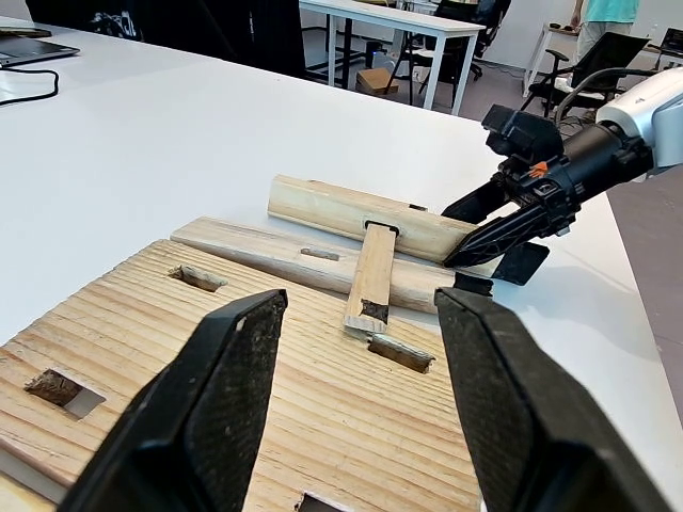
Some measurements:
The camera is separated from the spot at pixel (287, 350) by 182 millimeters.
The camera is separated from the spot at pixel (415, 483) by 137 millimeters.
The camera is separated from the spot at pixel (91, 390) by 151 millimeters.
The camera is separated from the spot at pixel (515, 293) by 274 millimeters.
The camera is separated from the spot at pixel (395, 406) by 161 millimeters.
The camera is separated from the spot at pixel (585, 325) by 256 millimeters.
